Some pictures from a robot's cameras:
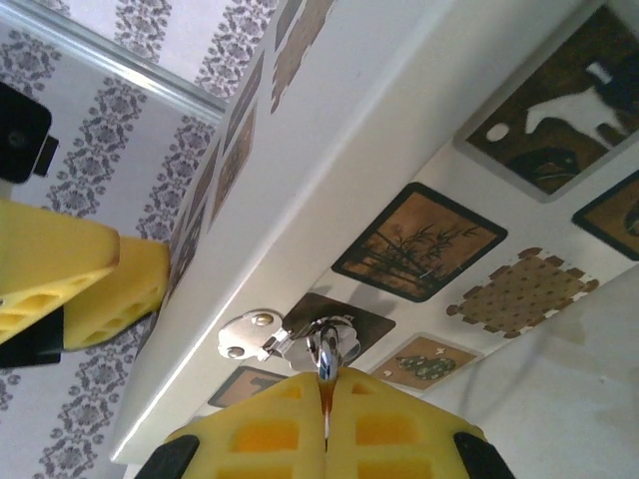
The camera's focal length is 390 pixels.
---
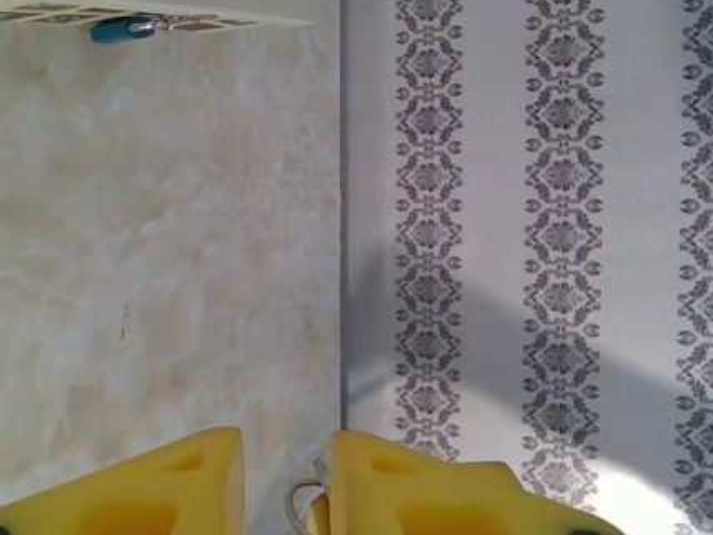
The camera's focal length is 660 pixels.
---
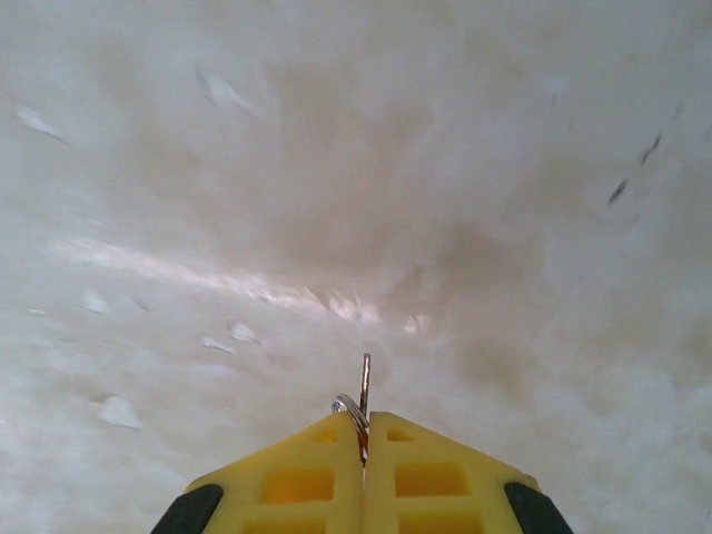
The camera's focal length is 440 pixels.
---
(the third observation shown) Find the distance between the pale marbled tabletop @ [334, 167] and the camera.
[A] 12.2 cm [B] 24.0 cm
A
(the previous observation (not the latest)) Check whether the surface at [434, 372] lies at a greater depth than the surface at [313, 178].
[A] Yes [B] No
A
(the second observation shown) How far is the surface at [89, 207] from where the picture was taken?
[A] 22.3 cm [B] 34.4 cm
B
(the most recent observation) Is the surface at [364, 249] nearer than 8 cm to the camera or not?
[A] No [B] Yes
A
